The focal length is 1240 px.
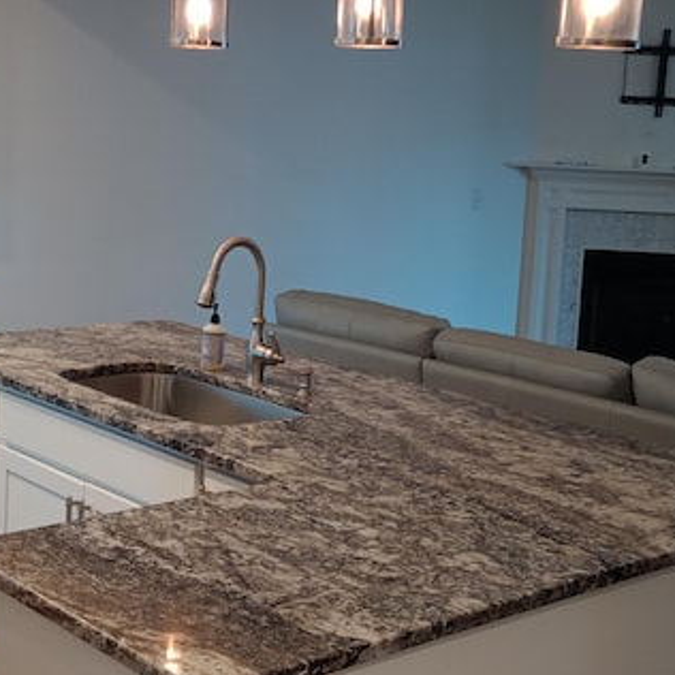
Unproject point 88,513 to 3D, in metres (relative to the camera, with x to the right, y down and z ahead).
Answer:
(-0.58, 0.41, 2.89)

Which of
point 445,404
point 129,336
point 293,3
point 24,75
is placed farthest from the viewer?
point 293,3

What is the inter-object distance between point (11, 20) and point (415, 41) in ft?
8.33

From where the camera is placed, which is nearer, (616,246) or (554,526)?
(554,526)

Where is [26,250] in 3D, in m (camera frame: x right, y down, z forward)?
(-1.38, -0.38, 5.41)

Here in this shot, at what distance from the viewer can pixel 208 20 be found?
3.15m

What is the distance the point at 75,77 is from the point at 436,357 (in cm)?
230

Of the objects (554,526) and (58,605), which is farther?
(554,526)

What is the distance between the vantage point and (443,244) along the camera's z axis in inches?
287

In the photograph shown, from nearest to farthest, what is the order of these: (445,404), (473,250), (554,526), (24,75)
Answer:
1. (554,526)
2. (445,404)
3. (24,75)
4. (473,250)

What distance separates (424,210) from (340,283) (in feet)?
2.37

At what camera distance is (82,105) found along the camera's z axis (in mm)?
5459

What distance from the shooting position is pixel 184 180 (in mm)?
5936

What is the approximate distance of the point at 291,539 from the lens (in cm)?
201

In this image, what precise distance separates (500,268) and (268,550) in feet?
19.3

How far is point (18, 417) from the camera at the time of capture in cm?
314

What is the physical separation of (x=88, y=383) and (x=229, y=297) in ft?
9.76

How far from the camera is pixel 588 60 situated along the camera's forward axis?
753 cm

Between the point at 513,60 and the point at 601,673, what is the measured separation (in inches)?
228

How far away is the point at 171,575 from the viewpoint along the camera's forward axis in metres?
1.82

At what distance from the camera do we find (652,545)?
2.08 meters

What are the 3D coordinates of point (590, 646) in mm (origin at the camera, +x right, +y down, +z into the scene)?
(407, 497, 2086)

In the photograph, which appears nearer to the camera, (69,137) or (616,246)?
(69,137)
